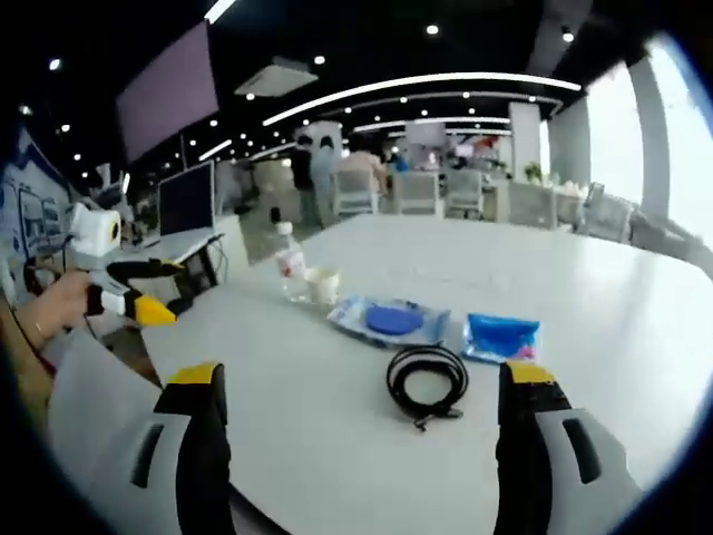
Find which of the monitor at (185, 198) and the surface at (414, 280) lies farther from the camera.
The monitor at (185, 198)
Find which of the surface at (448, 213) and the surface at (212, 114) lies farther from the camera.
The surface at (448, 213)
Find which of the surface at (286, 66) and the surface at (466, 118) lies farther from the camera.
The surface at (466, 118)
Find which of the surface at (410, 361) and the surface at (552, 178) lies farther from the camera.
The surface at (552, 178)
